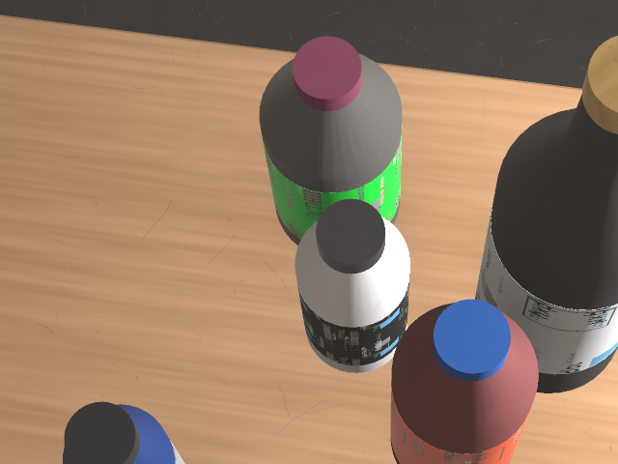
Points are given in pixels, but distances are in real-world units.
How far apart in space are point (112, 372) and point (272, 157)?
6.27 inches

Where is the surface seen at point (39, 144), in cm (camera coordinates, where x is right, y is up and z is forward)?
(-14.6, 4.7, 86.2)

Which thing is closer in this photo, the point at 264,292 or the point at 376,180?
the point at 376,180

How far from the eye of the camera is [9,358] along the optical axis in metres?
0.82

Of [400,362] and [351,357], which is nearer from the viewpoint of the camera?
[400,362]

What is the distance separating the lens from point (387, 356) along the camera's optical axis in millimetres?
803

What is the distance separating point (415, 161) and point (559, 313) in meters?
0.20

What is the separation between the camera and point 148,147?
85.9cm

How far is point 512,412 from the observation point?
25.95 inches

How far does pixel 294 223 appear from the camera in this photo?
80.4 cm

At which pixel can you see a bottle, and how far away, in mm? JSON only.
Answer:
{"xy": [331, 134], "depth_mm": 709}

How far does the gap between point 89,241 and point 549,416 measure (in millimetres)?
257

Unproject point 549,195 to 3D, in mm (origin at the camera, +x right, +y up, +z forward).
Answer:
(92, 14, 608)

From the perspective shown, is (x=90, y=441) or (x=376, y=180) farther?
(x=376, y=180)

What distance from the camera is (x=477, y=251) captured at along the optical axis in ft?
2.73

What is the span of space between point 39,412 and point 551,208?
0.32 m

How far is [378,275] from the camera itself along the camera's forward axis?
0.70 m

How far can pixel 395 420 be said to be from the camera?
71.5 cm
